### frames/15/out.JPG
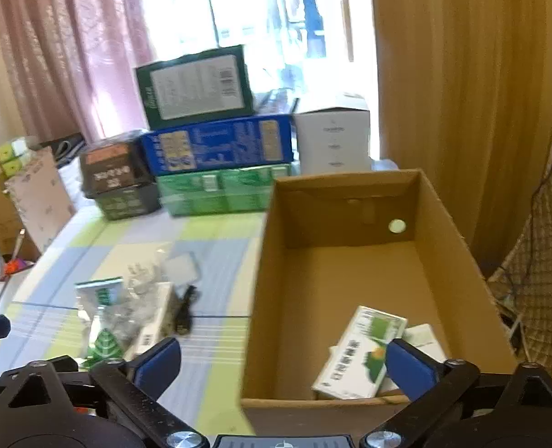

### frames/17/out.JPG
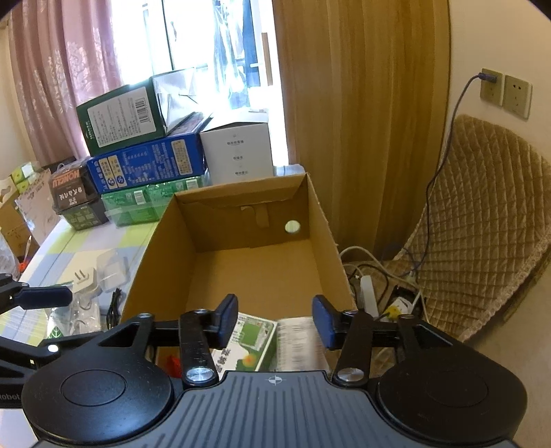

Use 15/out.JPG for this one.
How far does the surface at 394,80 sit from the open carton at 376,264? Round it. 41 cm
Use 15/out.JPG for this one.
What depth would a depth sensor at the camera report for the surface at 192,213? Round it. 65 cm
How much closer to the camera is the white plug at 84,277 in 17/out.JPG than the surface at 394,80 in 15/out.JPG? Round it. 26 cm
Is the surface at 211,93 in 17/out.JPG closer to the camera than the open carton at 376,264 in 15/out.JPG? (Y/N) N
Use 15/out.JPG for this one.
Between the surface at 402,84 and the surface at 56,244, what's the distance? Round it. 83 cm
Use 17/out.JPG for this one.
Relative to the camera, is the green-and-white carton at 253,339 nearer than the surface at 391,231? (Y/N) Y
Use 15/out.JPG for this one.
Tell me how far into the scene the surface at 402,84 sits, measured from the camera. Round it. 64 cm
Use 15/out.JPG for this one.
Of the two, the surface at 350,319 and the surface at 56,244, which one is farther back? the surface at 56,244
